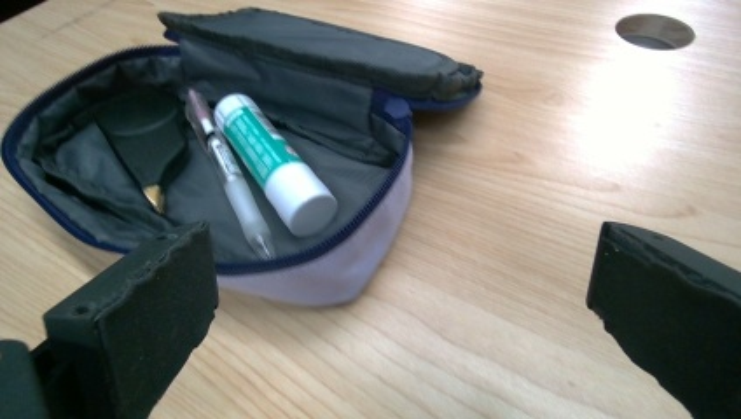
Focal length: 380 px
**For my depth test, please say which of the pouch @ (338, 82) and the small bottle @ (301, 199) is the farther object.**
pouch

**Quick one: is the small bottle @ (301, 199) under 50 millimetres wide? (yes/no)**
Yes

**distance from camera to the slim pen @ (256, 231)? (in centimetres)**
18

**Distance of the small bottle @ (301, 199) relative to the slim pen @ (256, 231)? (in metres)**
0.03

